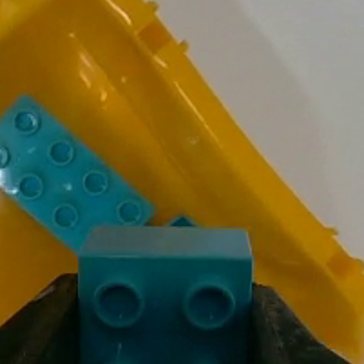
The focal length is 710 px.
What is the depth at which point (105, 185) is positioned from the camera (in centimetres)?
25.9

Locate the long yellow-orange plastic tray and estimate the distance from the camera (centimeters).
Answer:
(222, 178), 22.4 centimeters

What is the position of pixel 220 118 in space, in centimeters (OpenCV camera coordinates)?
(1.1, -1.9, 21.2)

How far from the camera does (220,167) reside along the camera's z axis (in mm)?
219

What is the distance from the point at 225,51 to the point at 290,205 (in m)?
0.094

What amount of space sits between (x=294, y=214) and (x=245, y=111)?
3.27 inches

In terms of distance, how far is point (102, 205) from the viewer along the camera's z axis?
0.262m

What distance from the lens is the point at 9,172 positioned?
25.5cm

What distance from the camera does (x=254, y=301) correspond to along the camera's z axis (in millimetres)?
130

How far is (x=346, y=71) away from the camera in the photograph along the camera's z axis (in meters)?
0.297

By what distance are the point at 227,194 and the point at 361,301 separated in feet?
0.178

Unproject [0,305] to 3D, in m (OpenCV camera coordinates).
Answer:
(-0.069, 0.047, 0.270)

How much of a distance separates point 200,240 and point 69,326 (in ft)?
0.101

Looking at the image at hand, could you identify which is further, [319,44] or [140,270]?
[319,44]

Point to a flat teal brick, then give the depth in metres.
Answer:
(58, 165), 0.256 metres

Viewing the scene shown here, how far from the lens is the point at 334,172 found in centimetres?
29.7

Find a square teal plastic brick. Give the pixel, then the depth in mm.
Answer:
(167, 310), 130 mm

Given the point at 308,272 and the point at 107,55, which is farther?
the point at 107,55

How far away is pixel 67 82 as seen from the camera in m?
0.268
